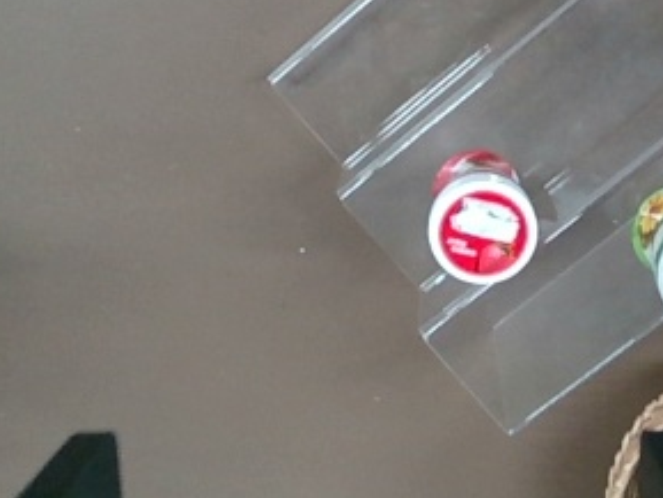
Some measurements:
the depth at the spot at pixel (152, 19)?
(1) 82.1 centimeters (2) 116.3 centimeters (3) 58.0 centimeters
3
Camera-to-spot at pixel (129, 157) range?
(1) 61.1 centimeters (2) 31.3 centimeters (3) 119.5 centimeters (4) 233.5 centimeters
1
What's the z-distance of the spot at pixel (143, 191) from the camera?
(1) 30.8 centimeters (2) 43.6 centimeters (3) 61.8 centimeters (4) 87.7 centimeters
3
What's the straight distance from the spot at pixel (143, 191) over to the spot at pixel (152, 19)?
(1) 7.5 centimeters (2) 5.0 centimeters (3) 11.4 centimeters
3
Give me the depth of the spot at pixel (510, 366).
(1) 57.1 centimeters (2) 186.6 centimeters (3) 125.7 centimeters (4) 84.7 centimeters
1
